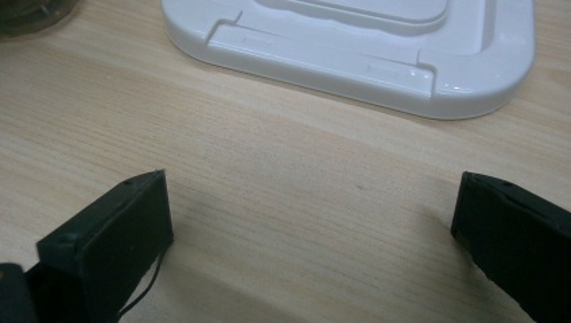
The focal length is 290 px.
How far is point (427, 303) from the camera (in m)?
0.086
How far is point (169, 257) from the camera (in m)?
0.092
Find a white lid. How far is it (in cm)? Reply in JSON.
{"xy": [364, 63], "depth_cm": 11.7}
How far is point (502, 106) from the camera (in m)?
0.120
